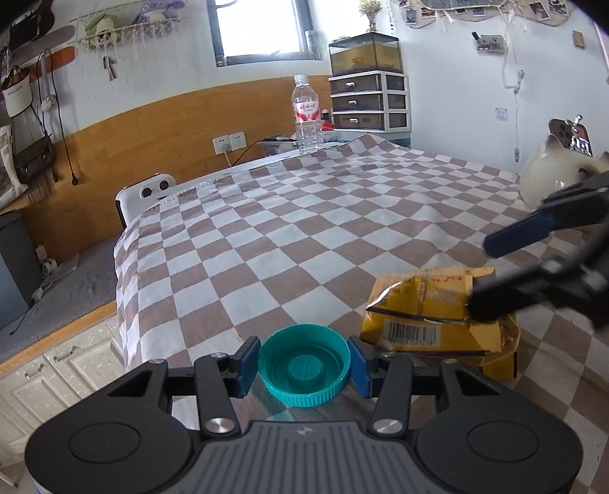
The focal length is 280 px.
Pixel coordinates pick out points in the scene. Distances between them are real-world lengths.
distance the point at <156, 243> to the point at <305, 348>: 30 centimeters
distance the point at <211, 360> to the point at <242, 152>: 142 centimeters
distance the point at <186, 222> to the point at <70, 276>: 86 centimeters
